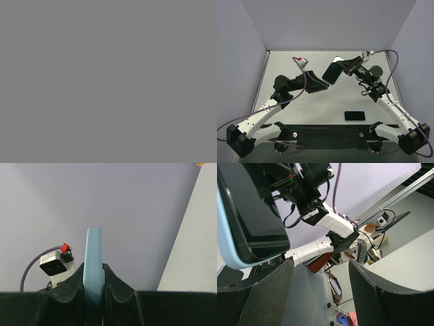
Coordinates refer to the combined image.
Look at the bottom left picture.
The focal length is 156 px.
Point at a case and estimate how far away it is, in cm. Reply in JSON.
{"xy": [93, 254], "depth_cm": 11.5}
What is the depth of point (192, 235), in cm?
64.6
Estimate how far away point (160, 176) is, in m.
0.771
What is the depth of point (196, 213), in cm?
66.3
